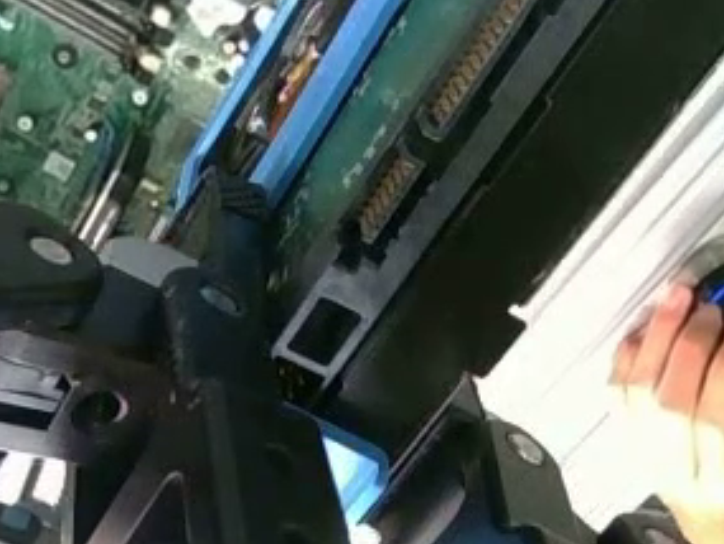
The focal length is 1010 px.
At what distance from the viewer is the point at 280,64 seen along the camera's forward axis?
0.592 feet

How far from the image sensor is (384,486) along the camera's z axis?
0.135m

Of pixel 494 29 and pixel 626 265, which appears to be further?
pixel 626 265

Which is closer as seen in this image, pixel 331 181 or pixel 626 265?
pixel 331 181

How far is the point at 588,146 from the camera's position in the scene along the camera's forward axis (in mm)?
119

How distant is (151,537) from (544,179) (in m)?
0.061

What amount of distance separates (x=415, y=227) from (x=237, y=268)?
0.082 feet

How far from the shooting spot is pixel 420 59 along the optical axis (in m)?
0.122

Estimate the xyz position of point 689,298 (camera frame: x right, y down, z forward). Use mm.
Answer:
(161, 14, 519)

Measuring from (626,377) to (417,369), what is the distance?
436mm

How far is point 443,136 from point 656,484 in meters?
0.471

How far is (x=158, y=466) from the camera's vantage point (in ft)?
0.311

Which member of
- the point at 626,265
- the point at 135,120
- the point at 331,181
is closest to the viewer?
the point at 331,181

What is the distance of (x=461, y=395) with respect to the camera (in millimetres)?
131

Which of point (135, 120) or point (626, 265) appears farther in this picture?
point (626, 265)

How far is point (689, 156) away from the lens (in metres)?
0.513

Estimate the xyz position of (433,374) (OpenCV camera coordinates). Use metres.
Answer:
(0.009, 0.013, 0.131)

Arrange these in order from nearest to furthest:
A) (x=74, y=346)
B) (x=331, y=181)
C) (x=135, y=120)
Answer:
(x=74, y=346), (x=331, y=181), (x=135, y=120)

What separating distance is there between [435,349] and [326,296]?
1.6 cm

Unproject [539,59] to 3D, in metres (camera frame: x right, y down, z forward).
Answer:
(0.019, -0.023, 0.115)

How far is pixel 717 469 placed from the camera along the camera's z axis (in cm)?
50.4

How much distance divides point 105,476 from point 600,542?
5.9 cm

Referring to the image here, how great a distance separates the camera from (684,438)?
0.505m
